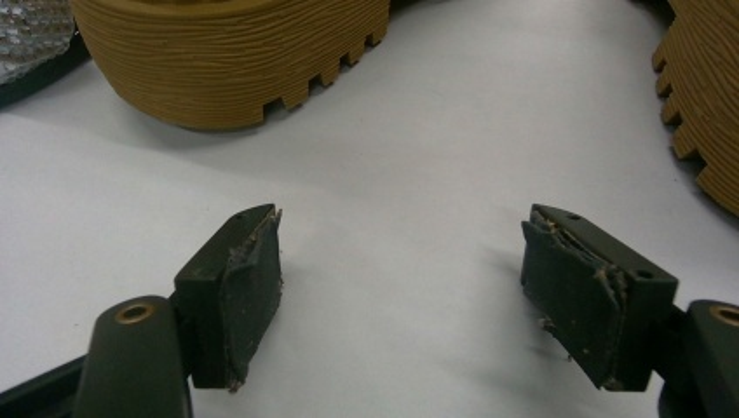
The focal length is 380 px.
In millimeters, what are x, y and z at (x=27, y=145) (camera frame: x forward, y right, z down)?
(134, -122, -23)

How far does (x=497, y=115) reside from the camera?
0.142 metres

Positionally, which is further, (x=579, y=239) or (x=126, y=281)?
(x=126, y=281)

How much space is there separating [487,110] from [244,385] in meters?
0.121

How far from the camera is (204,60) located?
111mm

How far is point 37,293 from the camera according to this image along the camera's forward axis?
0.340 ft

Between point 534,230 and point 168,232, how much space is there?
102mm

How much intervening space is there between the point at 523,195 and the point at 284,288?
7.9cm

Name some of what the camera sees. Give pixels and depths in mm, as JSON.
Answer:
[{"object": "tan boot", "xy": [232, 53], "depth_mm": 112}]

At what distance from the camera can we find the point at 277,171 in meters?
0.127

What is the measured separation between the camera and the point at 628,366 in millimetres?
63

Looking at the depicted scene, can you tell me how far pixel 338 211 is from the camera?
0.118 m

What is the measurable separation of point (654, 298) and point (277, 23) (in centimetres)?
11.5

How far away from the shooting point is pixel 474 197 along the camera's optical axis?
0.121m

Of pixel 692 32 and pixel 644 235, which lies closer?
pixel 644 235

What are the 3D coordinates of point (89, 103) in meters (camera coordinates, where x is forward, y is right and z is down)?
(0.147, -0.109, -0.041)

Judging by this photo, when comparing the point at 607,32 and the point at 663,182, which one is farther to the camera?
the point at 607,32

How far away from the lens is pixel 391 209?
118mm
